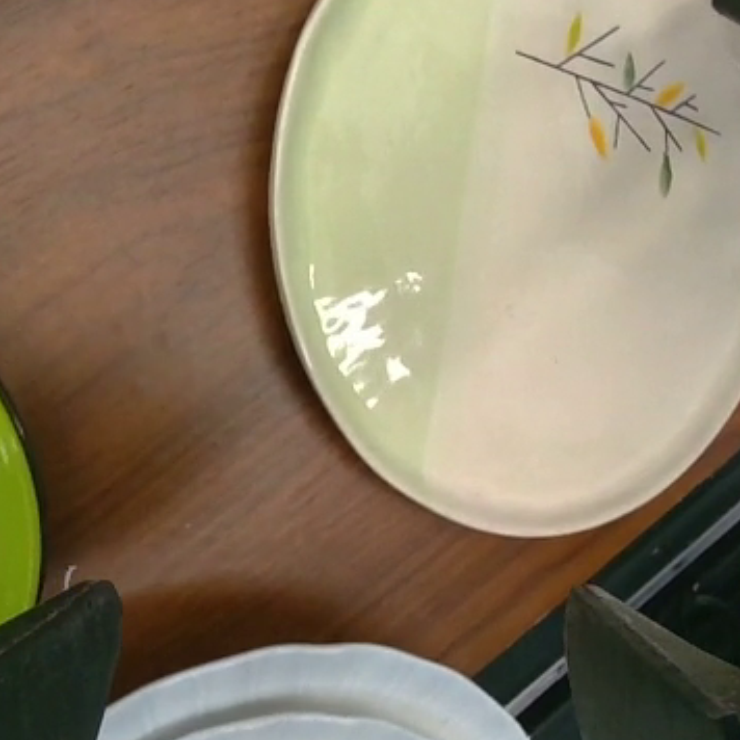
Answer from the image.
When the cream plate at <535, 167> is dragged toward the photo's centre, which side of it leads, left or right?
(1) right
(2) left
2
Would the horizontal pixel coordinate of the centre be larger than that of the cream plate at <535, 167>?
(1) yes
(2) no
2
